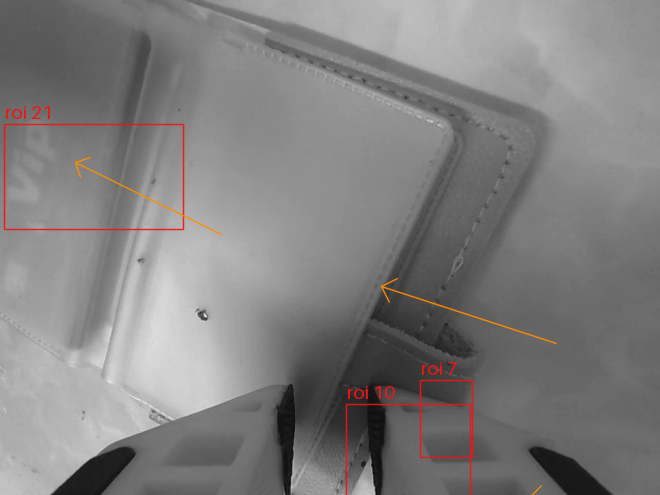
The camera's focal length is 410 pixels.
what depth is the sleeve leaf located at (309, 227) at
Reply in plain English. 3.4 in from the camera.
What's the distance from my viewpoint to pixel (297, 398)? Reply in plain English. 3.6 in or so.
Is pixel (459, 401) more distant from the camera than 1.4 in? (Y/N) Y.
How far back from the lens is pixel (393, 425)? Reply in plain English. Somewhere near 2.8 in.
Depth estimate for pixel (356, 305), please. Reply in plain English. 3.4 in from the camera.
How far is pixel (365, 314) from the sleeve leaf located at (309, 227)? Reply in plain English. About 0.9 in.
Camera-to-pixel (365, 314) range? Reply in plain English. It's roughly 3.4 in from the lens.
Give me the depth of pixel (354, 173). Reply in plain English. The depth is 3.2 in.
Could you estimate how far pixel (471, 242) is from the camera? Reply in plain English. The camera is 3.2 in from pixel (471, 242).
